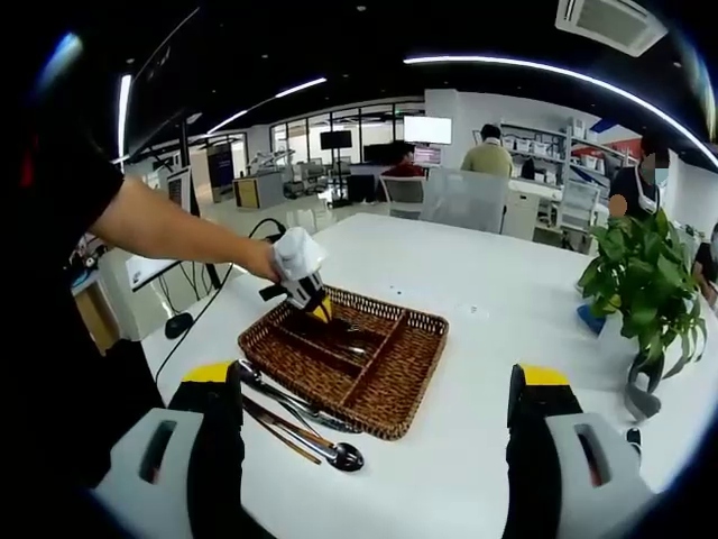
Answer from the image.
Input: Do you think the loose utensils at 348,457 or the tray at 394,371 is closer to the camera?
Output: loose utensils
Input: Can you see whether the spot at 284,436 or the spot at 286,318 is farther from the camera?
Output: spot at 286,318
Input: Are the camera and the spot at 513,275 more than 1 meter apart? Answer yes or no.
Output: No.
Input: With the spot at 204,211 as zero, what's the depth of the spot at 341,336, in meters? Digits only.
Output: -4.279
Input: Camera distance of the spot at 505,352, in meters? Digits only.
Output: 0.407
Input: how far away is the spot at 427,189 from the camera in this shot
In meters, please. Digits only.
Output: 1.215
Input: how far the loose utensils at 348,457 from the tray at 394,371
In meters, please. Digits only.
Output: 0.183
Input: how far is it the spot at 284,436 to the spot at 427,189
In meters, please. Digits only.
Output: 1.233
